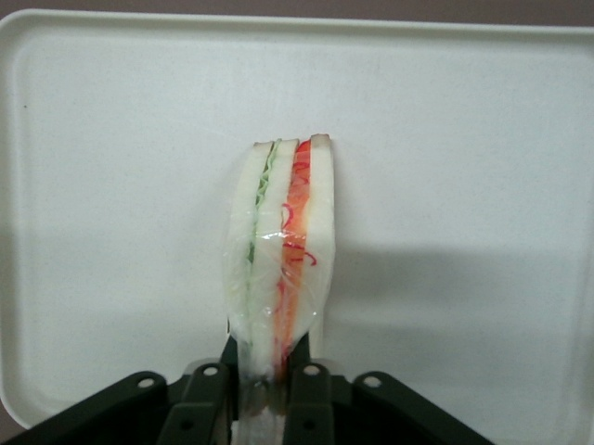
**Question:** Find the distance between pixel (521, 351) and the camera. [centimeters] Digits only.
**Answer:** 22.3

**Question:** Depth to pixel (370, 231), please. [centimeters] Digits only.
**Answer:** 22.0

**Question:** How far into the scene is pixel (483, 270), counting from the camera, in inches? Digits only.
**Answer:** 8.6

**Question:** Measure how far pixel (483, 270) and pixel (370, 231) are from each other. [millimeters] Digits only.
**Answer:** 73

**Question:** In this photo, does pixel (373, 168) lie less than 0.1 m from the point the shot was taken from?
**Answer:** nope

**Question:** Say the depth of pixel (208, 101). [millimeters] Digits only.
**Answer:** 217

